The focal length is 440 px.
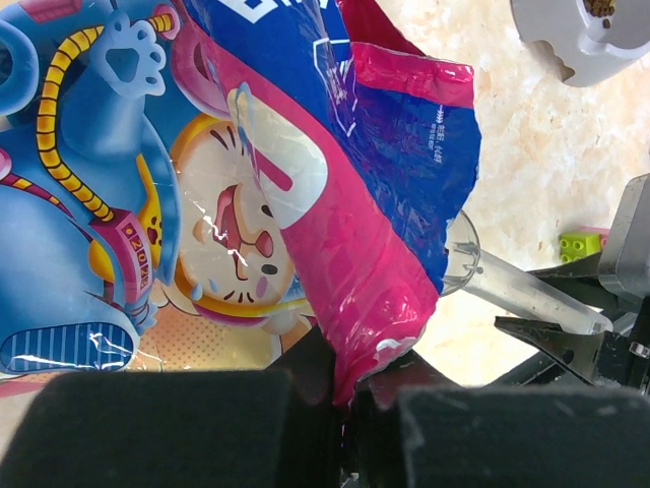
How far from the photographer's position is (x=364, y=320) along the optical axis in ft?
0.283

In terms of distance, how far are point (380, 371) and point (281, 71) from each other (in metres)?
0.063

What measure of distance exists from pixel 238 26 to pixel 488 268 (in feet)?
0.619

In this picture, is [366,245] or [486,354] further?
[486,354]

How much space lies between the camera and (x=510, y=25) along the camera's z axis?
385 millimetres

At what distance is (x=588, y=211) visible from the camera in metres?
0.446

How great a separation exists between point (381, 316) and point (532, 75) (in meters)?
0.403

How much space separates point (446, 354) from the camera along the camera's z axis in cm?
40.3

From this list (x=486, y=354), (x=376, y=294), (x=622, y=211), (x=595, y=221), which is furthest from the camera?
(x=595, y=221)

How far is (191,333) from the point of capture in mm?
160

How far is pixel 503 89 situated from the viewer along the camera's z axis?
0.390 m

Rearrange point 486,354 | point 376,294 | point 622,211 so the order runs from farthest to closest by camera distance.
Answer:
point 486,354 → point 622,211 → point 376,294

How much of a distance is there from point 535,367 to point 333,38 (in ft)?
1.479

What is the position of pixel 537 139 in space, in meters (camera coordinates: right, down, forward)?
(0.206, -0.101, 0.411)

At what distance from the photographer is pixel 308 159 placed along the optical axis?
0.292 ft

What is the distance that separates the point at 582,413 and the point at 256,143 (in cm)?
7.5

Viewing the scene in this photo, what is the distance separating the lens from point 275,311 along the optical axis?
15.6 cm

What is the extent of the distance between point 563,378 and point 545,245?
0.502 feet

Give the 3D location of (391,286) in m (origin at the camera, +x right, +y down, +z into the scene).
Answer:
(0.013, 0.008, 0.087)

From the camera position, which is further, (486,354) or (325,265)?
(486,354)

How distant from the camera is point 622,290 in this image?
13.2 cm

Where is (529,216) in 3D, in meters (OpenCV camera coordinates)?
(0.202, -0.027, 0.419)

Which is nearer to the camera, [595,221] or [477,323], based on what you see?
[477,323]
